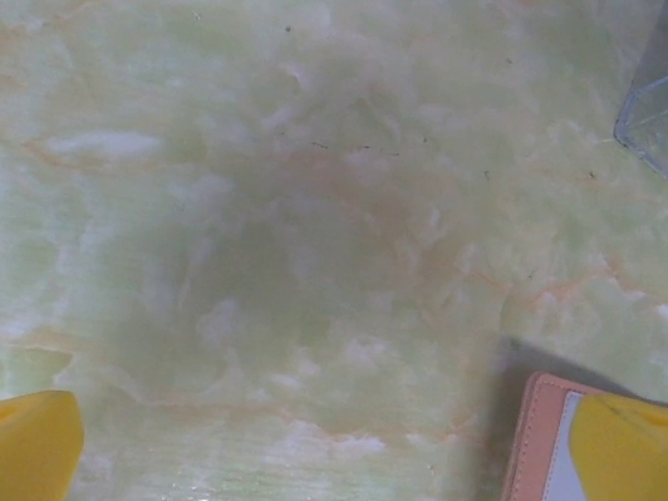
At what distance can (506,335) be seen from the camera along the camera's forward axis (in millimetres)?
189

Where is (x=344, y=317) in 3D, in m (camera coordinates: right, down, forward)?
(0.003, 0.022, 0.166)

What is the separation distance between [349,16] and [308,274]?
9.1cm

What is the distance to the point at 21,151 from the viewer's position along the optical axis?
0.437ft

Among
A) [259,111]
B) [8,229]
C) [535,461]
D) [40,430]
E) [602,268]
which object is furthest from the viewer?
[602,268]

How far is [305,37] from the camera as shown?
16.4cm

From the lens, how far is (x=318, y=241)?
0.16 metres

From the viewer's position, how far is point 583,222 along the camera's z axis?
0.20 metres

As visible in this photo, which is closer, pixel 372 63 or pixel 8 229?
pixel 8 229

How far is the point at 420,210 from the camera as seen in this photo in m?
0.18

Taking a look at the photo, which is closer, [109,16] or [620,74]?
[109,16]

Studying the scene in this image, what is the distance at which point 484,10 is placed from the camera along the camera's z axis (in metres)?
0.19

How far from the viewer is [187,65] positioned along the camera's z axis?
150 millimetres

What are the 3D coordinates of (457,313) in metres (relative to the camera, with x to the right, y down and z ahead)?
(0.045, 0.023, 0.182)

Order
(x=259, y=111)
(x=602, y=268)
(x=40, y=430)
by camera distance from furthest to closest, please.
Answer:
(x=602, y=268)
(x=259, y=111)
(x=40, y=430)

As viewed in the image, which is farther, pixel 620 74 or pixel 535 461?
pixel 620 74

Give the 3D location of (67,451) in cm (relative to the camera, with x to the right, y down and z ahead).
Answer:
(-4.9, 3.7, 9.0)

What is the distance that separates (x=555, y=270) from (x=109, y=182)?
166 mm

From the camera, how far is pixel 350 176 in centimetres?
16.8

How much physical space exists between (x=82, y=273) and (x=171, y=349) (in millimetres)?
34

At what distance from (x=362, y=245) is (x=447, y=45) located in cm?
8.4

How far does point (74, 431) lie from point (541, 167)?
18.2 cm

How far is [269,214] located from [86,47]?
0.240 ft
